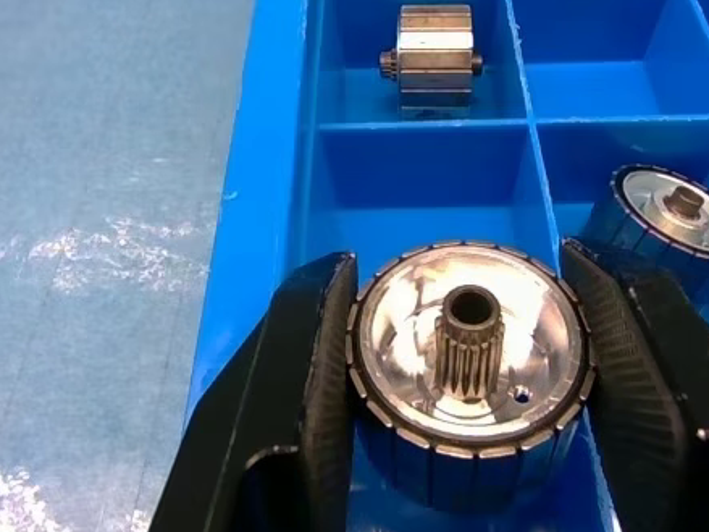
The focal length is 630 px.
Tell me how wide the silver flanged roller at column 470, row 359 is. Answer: ~3.4cm
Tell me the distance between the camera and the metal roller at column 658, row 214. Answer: ~14.5cm
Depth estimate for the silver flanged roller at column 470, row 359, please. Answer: ~8.8cm
